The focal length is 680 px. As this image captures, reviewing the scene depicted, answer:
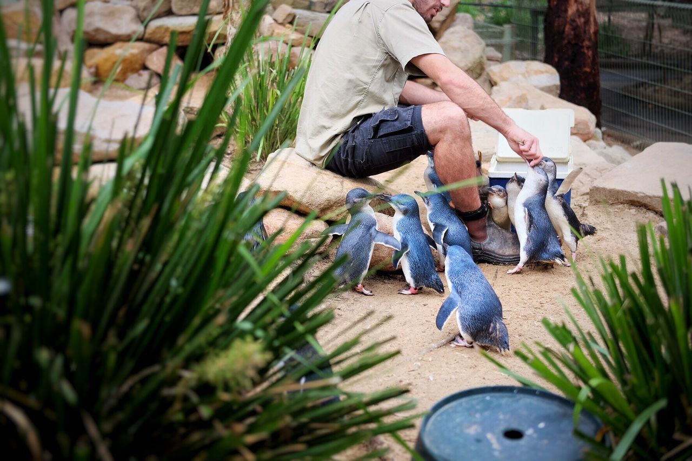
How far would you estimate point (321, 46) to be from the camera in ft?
12.5

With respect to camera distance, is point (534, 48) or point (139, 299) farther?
point (534, 48)

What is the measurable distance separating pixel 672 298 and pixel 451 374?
1150 millimetres

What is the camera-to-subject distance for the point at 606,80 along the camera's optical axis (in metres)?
8.25

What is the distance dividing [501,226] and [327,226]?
1.04 m

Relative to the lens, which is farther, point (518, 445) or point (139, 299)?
point (518, 445)

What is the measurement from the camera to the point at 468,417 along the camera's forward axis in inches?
65.4

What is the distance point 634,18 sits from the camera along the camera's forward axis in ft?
23.8

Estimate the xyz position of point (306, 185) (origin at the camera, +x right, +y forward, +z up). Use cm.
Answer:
(-21, 357, 24)

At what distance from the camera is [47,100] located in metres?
1.15

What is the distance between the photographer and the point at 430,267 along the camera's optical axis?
3.16 meters

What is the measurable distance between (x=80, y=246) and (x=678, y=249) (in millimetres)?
1222

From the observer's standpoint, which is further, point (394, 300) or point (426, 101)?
point (426, 101)

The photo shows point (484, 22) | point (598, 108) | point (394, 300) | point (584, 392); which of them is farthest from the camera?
point (484, 22)

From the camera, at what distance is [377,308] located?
3.04m

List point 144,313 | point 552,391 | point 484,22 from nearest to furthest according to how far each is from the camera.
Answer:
point 144,313, point 552,391, point 484,22

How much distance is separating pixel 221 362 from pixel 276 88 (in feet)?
11.7

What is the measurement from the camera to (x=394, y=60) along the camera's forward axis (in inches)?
147

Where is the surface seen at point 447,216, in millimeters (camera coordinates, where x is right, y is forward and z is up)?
(521, 3506, 70)

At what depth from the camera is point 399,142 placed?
12.0 feet

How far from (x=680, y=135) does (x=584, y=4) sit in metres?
1.63

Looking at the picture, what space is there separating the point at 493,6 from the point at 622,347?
666 cm

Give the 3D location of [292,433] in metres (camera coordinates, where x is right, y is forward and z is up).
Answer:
(-0.10, 1.32, -0.39)
